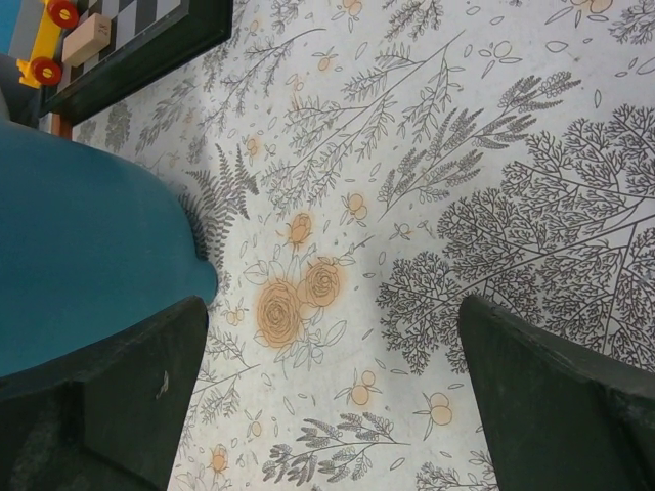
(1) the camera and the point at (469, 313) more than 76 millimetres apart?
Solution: yes
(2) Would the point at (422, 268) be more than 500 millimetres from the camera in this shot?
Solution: no
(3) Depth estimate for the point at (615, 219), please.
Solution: Approximately 170 millimetres.
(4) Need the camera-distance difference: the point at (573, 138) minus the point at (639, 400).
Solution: 122 millimetres farther.
